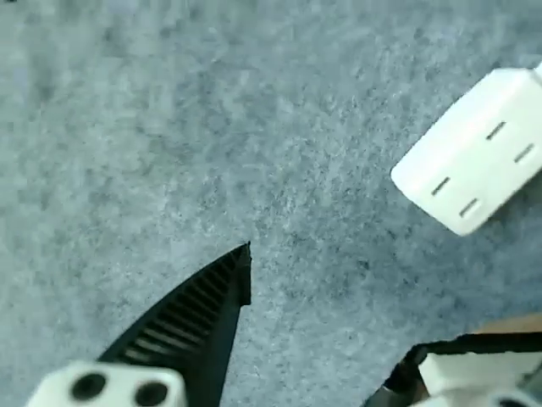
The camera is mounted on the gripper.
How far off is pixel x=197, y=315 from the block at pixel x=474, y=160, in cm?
9.1 centimetres

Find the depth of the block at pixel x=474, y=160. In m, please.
0.114 metres

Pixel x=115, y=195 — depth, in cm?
15.0 centimetres

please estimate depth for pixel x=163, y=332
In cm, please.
9.0 centimetres

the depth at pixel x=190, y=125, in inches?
5.4 inches

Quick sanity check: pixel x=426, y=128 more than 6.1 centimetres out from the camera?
yes

